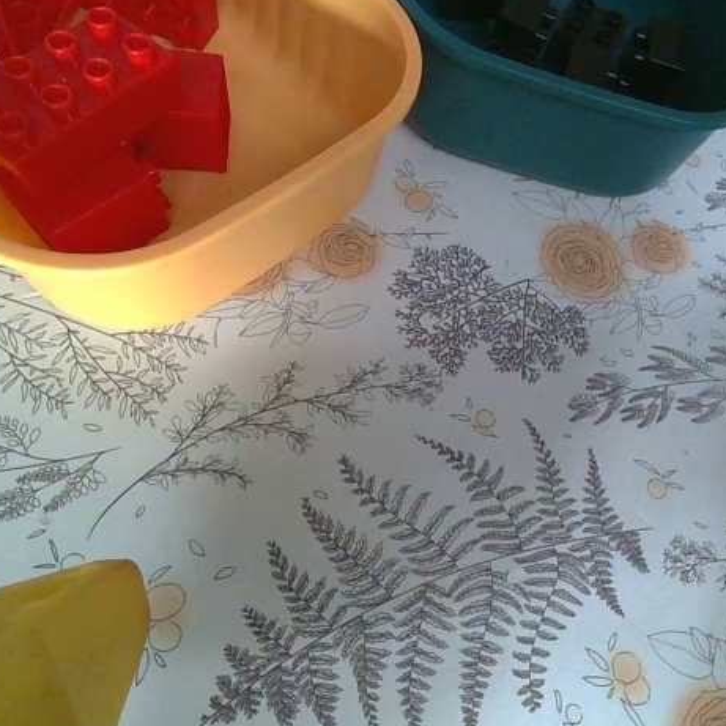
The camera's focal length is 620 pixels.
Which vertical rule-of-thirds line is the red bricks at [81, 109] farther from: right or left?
right
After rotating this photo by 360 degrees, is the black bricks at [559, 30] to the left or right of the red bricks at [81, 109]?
right
